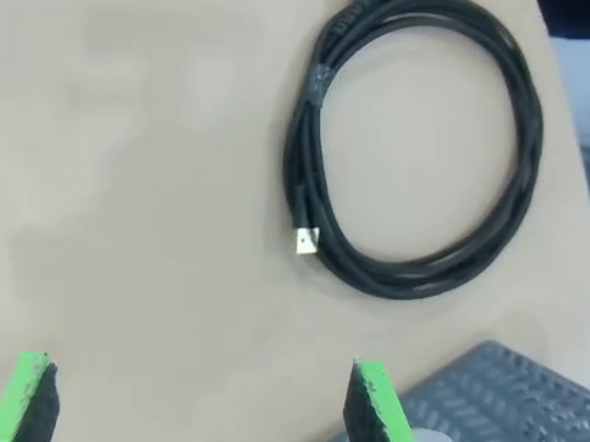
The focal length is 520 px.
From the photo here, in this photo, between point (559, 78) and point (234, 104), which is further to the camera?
point (559, 78)

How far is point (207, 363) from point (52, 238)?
10.3 centimetres

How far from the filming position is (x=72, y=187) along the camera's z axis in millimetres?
225

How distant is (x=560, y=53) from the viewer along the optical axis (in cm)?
138.9

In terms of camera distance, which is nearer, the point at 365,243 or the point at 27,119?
the point at 27,119

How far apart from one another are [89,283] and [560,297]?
31.0cm

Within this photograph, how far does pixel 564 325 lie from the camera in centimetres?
34.9

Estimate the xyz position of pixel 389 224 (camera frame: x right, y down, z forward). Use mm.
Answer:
(52, 2, 282)

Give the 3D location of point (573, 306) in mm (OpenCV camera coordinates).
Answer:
(209, 62, 349)

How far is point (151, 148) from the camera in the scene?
0.234 m

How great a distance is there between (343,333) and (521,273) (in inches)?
5.15

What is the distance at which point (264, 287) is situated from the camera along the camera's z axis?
265 mm

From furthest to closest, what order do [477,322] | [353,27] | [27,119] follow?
[477,322] > [353,27] > [27,119]

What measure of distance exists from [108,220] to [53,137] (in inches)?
1.84

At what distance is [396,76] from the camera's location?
26.6cm

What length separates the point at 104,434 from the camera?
254 millimetres

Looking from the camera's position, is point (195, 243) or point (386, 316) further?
point (386, 316)

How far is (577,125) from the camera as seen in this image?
1.450 metres

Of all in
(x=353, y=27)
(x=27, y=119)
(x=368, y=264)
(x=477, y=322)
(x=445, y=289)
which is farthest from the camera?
(x=477, y=322)

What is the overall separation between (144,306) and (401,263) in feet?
0.451

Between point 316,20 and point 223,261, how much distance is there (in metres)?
0.129

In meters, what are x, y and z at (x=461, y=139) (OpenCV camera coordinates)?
(0.096, -0.046, 0.286)

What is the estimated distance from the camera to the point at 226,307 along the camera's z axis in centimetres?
26.1
